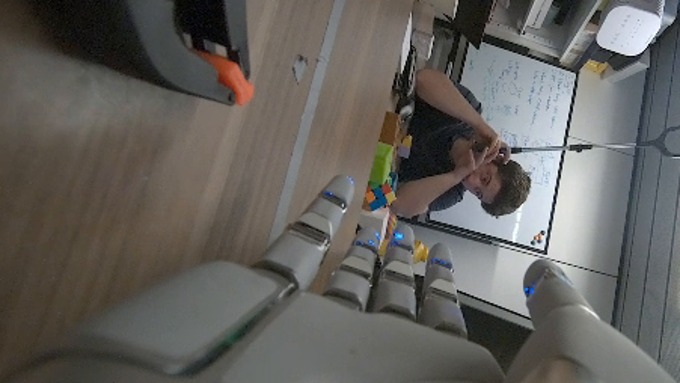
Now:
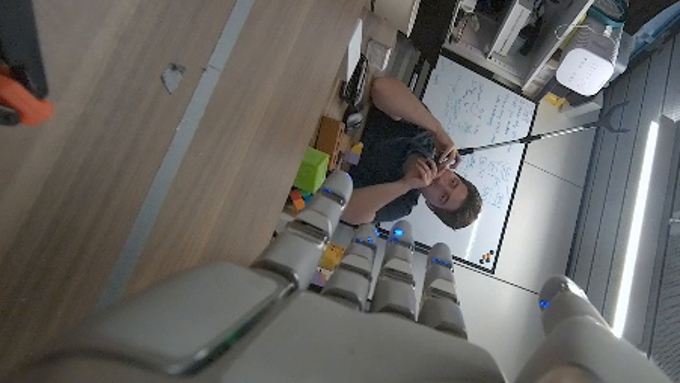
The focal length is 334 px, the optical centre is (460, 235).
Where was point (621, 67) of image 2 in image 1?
[669, 18]
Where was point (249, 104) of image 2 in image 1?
[344, 95]
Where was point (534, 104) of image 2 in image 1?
[574, 74]
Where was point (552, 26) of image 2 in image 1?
out of view
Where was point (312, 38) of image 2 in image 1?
[383, 27]
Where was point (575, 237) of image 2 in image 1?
[629, 208]
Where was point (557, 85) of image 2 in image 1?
[597, 50]
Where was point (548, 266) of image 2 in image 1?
[602, 242]
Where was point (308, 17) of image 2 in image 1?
[380, 6]
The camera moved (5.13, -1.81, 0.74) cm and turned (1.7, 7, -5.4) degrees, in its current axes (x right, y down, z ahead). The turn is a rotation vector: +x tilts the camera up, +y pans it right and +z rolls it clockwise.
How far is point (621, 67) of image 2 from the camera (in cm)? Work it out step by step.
In image 1: (669, 18)
Lens distortion: small, but non-square pixels can throw off triangulation
Depth by eye ≈ 219.5 cm
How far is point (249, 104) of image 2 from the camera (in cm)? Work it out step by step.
In image 1: (344, 95)
Lens distortion: small, but non-square pixels can throw off triangulation
Depth by eye ≈ 29.9 cm
